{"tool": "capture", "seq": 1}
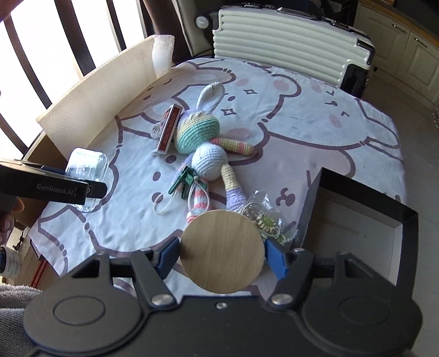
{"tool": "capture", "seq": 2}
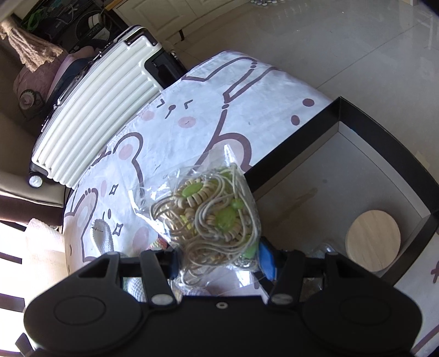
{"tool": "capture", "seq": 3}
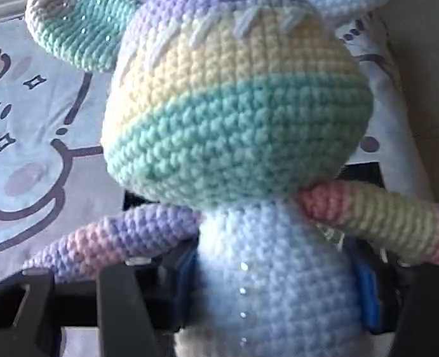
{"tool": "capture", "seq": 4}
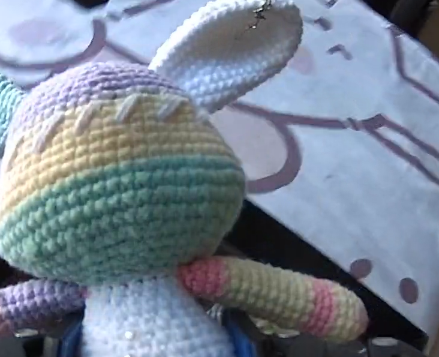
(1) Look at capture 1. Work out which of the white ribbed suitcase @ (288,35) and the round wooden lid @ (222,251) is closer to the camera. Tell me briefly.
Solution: Looks like the round wooden lid.
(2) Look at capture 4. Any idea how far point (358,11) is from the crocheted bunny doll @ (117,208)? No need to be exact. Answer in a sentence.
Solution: I'd say 17 in.
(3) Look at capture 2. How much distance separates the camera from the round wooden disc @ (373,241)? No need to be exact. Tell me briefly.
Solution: Estimated at 7 in.
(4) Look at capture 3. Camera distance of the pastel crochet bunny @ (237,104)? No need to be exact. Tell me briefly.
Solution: Roughly 4 in from the viewpoint.
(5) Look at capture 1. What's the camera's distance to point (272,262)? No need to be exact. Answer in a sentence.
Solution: I'd say 4 in.
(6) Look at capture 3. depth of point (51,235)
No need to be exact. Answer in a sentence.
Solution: Point (51,235) sits about 17 in away.
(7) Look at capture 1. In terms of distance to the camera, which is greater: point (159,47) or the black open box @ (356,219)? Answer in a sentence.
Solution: Point (159,47) is further away.
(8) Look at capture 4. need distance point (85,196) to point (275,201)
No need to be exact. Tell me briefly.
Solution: Around 8 in, point to point.
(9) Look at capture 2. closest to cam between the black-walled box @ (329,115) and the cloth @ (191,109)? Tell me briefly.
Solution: Looks like the black-walled box.
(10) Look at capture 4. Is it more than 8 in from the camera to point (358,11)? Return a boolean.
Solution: true
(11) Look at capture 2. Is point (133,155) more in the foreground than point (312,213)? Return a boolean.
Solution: false
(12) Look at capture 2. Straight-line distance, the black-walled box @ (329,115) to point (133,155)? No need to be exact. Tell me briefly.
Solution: About 15 in, straight-line.
